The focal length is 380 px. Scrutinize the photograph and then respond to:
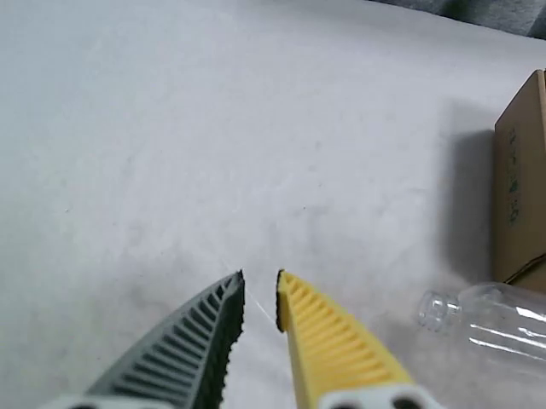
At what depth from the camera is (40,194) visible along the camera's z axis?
8.26 inches

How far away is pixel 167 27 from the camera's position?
0.308m

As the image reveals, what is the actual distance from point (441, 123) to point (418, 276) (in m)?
0.127

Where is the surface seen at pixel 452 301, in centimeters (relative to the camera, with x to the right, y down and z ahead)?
(9.3, 4.9, 20.0)

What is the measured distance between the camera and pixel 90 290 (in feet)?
0.605

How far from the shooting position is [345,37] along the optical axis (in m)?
0.324

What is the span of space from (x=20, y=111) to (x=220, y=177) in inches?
5.20

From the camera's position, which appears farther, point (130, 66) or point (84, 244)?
point (130, 66)

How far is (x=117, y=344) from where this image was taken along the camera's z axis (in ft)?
0.563

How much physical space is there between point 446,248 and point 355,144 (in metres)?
0.088

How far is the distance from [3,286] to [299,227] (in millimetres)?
148

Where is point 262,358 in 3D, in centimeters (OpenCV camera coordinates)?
(-0.5, 7.0, 17.7)

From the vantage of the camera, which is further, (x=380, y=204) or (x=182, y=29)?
(x=182, y=29)

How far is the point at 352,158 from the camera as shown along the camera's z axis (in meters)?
0.251

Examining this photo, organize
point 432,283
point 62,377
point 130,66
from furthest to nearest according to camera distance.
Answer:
1. point 130,66
2. point 432,283
3. point 62,377

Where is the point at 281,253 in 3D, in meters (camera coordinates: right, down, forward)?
(0.004, 0.026, 0.207)

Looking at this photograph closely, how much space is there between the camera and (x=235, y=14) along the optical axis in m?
0.329

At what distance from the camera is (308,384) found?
0.276 ft

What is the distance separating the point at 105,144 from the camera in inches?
9.24

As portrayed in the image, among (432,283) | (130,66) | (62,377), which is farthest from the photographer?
(130,66)

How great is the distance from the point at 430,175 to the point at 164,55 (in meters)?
0.207

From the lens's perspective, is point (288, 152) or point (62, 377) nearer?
point (62, 377)

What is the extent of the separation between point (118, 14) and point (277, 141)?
17.9 centimetres
